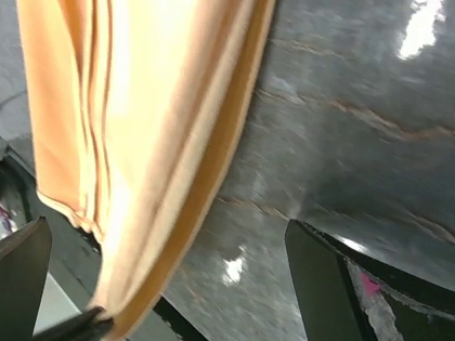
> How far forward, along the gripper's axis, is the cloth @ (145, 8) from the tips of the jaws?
About 8.6 cm, forward only.
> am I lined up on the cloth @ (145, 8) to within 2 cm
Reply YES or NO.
NO
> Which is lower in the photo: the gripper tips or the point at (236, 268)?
The point at (236, 268) is lower in the photo.
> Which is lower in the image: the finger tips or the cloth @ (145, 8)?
The finger tips are lower in the image.
